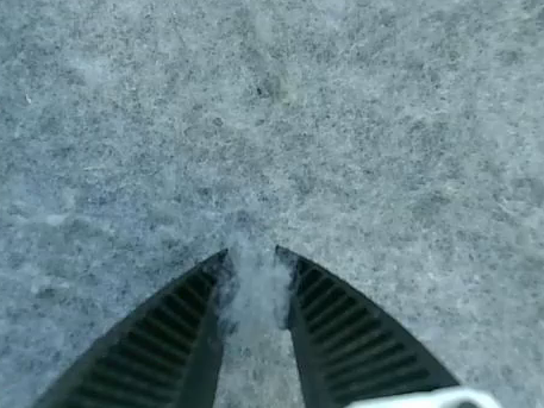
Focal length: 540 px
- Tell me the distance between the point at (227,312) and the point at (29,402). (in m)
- Roughly 0.055 m in a straight line.
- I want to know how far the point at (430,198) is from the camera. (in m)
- It's roughly 0.138 m from the lens.
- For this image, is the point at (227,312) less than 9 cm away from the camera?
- No.
